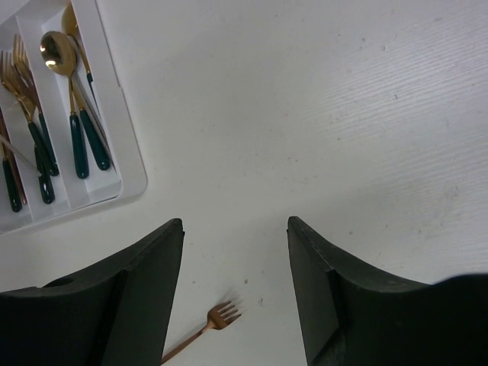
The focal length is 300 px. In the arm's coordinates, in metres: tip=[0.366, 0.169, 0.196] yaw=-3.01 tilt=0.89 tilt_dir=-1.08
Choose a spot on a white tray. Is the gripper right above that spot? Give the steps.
White tray: pixel (31, 18)
Where the gripper would land: (307, 194)
Offset right in the picture ≈ -0.359 m
Offset up in the picture ≈ 0.228 m
Picture right, in the arm's axes = (cos(yaw), sin(yaw)) = (cos(-3.01), sin(-3.01)) = (-0.991, -0.131)
Picture up, in the arm's axes = (-sin(yaw), cos(yaw)) = (0.131, -0.991)
Move = offset right × picture right + offset up × picture up = -0.359 × (-0.991, -0.131) + 0.228 × (0.131, -0.991) = (0.386, -0.179) m
New position = tip + move = (0.366, 0.169) + (0.386, -0.179) = (0.752, -0.010) m
Distance to move = √(0.386² + (-0.179)²) = 0.425 m
Lined up (within 0.02 m)? 0.425 ≥ 0.02, so no
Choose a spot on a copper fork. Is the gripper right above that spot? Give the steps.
Copper fork: pixel (223, 314)
Where the gripper would land: (307, 194)
Offset right in the picture ≈ -0.100 m
Offset up in the picture ≈ -0.147 m
Picture right, in the arm's axes = (cos(yaw), sin(yaw)) = (cos(-3.01), sin(-3.01)) = (-0.991, -0.131)
Picture up, in the arm's axes = (-sin(yaw), cos(yaw)) = (0.131, -0.991)
Move = offset right × picture right + offset up × picture up = -0.100 × (-0.991, -0.131) + (-0.147) × (0.131, -0.991) = (0.080, 0.159) m
New position = tip + move = (0.366, 0.169) + (0.080, 0.159) = (0.446, 0.328) m
Distance to move = √(0.080² + 0.159²) = 0.178 m
Lined up (within 0.02 m)? 0.178 ≥ 0.02, so no
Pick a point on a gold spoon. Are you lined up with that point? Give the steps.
Gold spoon: pixel (58, 52)
Where the gripper would land: (307, 194)
Offset right in the picture ≈ -0.299 m
Offset up in the picture ≈ 0.172 m
Picture right, in the arm's axes = (cos(yaw), sin(yaw)) = (cos(-3.01), sin(-3.01)) = (-0.991, -0.131)
Picture up, in the arm's axes = (-sin(yaw), cos(yaw)) = (0.131, -0.991)
Move = offset right × picture right + offset up × picture up = -0.299 × (-0.991, -0.131) + 0.172 × (0.131, -0.991) = (0.319, -0.131) m
New position = tip + move = (0.366, 0.169) + (0.319, -0.131) = (0.685, 0.038) m
Distance to move = √(0.319² + (-0.131)²) = 0.345 m
Lined up (within 0.02 m)? 0.345 ≥ 0.02, so no
